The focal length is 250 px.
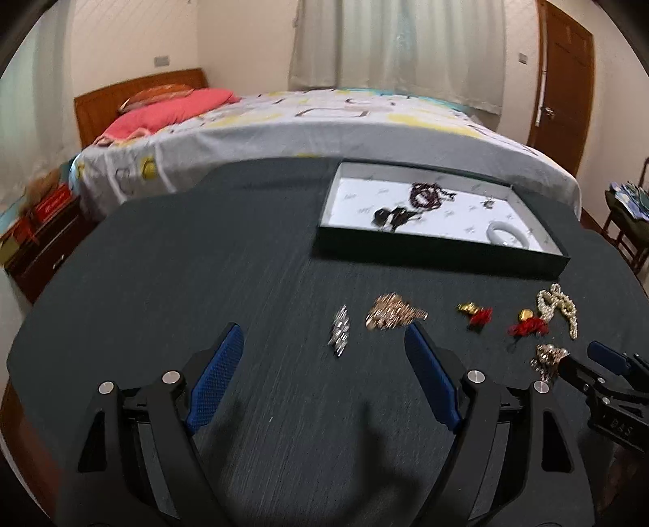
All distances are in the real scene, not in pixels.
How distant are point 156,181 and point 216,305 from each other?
70.0 centimetres

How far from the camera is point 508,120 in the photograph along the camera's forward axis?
55.29 inches

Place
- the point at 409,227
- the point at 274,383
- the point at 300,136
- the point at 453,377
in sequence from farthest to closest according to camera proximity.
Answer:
1. the point at 300,136
2. the point at 409,227
3. the point at 274,383
4. the point at 453,377

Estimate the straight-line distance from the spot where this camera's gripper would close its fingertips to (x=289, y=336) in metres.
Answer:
0.070

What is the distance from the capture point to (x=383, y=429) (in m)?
0.134

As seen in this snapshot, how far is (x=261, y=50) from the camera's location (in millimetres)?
1422

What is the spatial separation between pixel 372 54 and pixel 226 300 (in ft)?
6.274

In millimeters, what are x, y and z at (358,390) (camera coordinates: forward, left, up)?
(157, -24, -90)

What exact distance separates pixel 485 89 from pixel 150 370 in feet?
7.377

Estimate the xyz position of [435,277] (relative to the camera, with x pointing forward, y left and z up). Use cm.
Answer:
(23.5, -11.2, -1.6)

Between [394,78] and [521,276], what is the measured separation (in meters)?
1.813

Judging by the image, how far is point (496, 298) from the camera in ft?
0.690

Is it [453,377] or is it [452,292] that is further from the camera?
[452,292]

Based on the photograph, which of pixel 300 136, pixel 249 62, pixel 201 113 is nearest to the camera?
pixel 300 136

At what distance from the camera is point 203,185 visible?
1.513ft

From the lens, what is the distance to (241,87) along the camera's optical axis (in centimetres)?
164.9

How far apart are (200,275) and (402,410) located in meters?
0.229

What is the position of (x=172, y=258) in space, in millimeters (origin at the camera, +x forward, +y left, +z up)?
(263, 185, 3)

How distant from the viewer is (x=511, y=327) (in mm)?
183

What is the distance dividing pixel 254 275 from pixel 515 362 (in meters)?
0.260

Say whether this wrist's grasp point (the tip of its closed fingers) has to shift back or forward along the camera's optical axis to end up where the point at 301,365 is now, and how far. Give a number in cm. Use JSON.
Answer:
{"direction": "forward", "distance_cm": 4.1}

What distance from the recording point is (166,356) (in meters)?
0.170

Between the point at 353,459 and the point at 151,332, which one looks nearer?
the point at 353,459

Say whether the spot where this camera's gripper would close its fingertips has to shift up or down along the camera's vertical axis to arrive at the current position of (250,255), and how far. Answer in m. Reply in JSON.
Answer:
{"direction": "up", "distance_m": 0.041}

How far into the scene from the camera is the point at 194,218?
0.330m

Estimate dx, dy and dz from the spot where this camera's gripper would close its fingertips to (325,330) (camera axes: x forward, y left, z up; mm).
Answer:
(64, -1, -20)

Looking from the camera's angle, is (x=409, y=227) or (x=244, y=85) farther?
(x=244, y=85)
